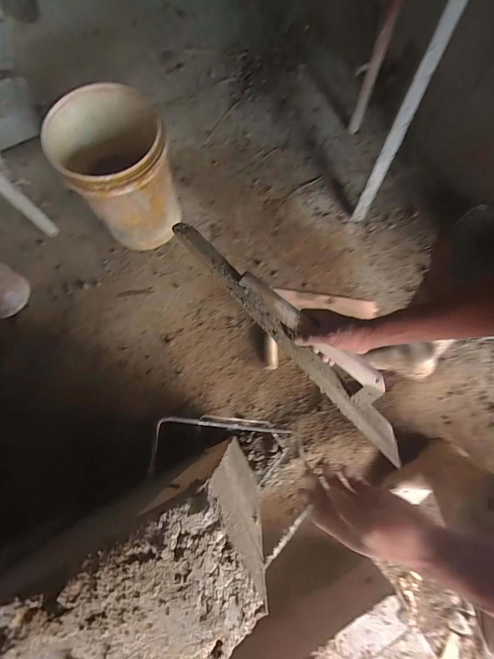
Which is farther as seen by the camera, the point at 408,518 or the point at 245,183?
the point at 245,183

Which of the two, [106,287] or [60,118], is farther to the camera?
[106,287]

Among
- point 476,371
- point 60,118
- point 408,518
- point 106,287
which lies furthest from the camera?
point 106,287

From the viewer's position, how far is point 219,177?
1.203 m

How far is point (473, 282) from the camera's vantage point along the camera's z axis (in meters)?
0.466

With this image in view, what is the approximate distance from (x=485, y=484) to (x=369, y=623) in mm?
404

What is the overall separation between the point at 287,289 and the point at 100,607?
93.4 cm

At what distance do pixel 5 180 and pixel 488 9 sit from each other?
51.39 inches

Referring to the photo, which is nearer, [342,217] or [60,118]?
[60,118]

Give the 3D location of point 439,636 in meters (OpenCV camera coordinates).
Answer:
(0.525, 0.838, 0.814)

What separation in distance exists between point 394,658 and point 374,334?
728mm

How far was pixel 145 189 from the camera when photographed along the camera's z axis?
33.15 inches

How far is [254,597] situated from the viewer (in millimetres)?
292

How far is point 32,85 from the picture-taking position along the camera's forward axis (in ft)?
4.215

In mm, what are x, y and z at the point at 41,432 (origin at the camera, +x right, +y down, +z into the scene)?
(-614, 309, 899)

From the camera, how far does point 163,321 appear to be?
1.051 meters

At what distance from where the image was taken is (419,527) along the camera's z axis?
0.340m

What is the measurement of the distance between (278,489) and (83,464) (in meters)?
0.566

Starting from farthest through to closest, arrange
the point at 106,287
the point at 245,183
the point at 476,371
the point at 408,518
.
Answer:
1. the point at 245,183
2. the point at 106,287
3. the point at 476,371
4. the point at 408,518

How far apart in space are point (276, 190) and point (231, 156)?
23.1 cm

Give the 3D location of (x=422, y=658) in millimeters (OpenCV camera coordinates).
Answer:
(378, 710, 639)

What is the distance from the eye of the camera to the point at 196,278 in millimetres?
1098

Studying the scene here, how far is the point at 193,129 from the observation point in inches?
48.26
